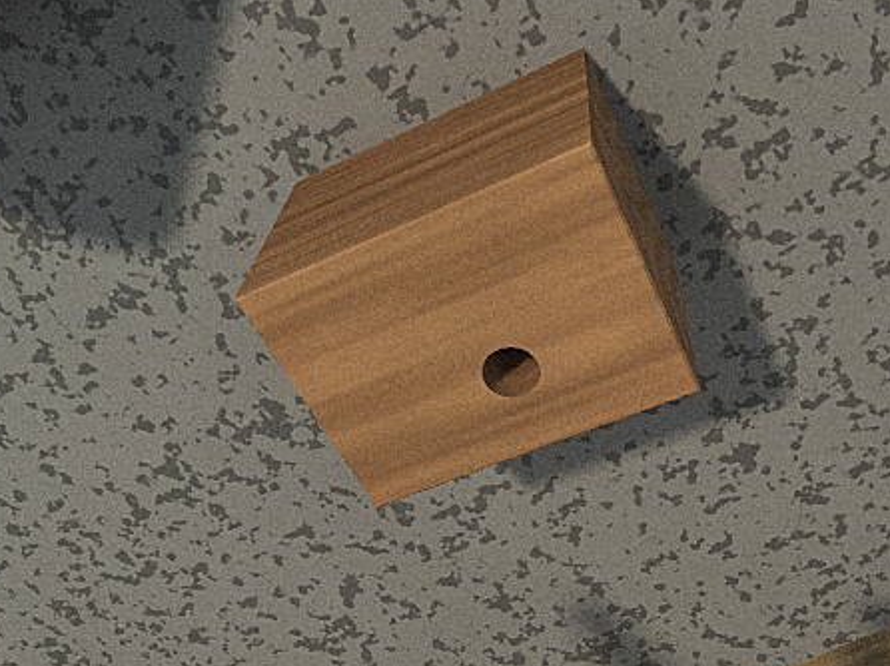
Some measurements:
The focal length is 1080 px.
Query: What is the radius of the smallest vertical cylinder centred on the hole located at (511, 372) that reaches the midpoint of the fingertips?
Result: about 2.3 cm
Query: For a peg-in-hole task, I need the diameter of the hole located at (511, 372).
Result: about 1.0 cm
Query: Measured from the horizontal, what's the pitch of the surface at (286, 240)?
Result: about 90°
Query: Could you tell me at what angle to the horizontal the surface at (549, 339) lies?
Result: about 0°
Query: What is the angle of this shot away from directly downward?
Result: about 30°
